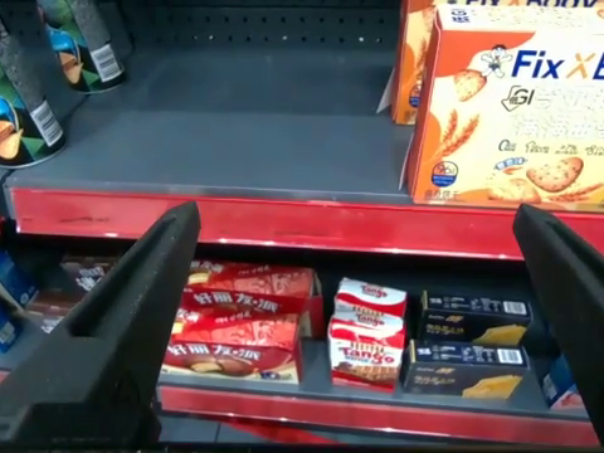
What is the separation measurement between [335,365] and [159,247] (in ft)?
1.849

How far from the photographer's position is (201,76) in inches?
19.24

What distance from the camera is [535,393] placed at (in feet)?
2.011

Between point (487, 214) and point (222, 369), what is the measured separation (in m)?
0.501

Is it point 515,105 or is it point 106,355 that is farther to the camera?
point 515,105

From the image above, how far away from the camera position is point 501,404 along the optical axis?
608 millimetres

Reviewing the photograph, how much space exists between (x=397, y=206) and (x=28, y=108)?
1.079 ft

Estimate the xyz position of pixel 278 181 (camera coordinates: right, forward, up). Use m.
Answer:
(-0.019, 0.348, 0.038)

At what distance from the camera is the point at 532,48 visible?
225mm

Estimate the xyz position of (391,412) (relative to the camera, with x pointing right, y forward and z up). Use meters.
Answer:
(0.141, 0.634, -0.291)

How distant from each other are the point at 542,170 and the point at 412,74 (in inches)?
5.74

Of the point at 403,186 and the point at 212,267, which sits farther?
the point at 212,267

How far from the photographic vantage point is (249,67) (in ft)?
1.629

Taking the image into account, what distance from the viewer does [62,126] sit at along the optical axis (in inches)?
16.93

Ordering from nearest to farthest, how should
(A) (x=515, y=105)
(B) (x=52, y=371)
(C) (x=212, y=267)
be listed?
(B) (x=52, y=371), (A) (x=515, y=105), (C) (x=212, y=267)

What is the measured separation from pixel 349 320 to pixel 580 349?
0.505 m

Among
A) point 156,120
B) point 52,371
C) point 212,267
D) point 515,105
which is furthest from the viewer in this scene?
point 212,267

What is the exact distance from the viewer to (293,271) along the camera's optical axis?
25.19 inches

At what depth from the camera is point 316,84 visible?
0.459 metres

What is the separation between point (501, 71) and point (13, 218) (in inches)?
16.29

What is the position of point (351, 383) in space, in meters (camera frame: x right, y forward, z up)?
(0.079, 0.645, -0.247)

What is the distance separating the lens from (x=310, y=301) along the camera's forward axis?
2.107 ft

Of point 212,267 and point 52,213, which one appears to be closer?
point 52,213
